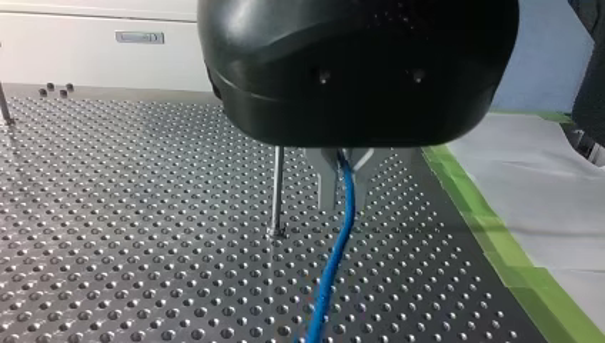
- how far apart the spot at x=127, y=143 and the spot at x=67, y=117
Measure in millimetres.
- Around 124 mm.
- the spot at x=447, y=199 further than 1000 mm from cam
Yes or no?
- no
- How much distance separates the camera from the spot at x=127, y=143? Measure in millimetres.
- Somewhere near 544 mm.
- Compared to the spot at x=112, y=199, how much farther from the lens is the spot at x=210, y=119? Measure in millimetres.
- Around 201 mm, I think.
- how far past the spot at x=67, y=117 is the spot at x=502, y=123, depth-wise
Measure in millimetres.
- 141 mm behind.
- Compute the depth of the spot at x=106, y=92 in camera coordinates. Measure in millimetres.
- It's about 696 mm away.
